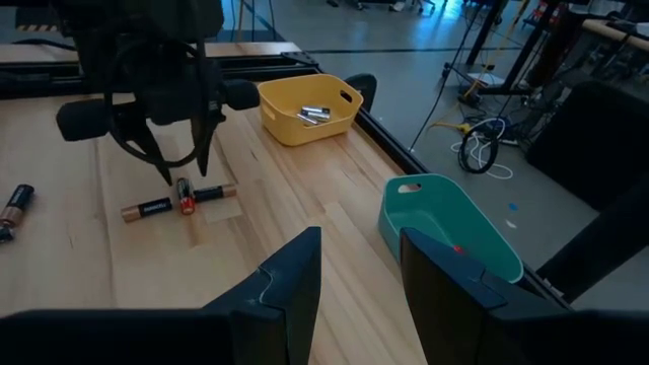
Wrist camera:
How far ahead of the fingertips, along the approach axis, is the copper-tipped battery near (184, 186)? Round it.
About 26cm.
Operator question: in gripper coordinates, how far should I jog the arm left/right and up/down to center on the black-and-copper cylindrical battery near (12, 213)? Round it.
32cm to the left, 8cm down.
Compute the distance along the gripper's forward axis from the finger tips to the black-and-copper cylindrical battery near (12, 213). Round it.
About 19cm.
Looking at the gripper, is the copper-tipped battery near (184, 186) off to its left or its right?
Left.
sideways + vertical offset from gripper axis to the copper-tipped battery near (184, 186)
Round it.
18cm to the left, 8cm down.
